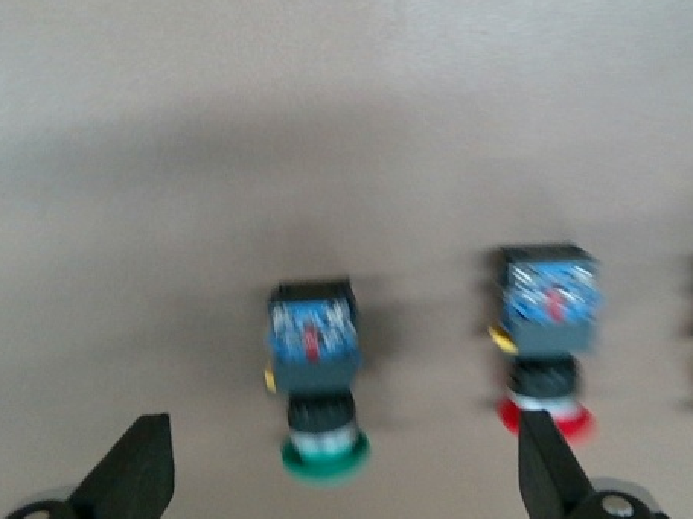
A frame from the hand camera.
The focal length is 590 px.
> Quick check: fingertips to the green button seen at [317, 375], along the approach axis, how far?
It's 0.063 metres.
> Tell me if the tool tip is pointed at the green button seen at [317, 375] with no more than 0.008 metres of miss. True or false?
false
